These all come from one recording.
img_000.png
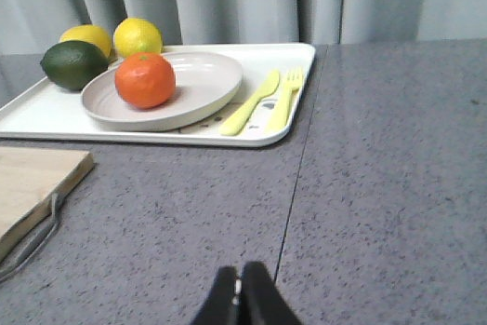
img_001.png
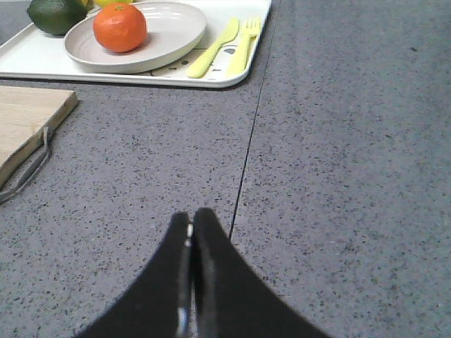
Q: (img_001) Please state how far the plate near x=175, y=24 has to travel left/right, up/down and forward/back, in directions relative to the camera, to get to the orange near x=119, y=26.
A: 0.070 m to the left, then 0.024 m down, then 0.085 m back.
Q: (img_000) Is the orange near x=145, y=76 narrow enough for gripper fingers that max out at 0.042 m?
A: No.
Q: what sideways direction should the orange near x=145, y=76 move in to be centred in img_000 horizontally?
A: Right.
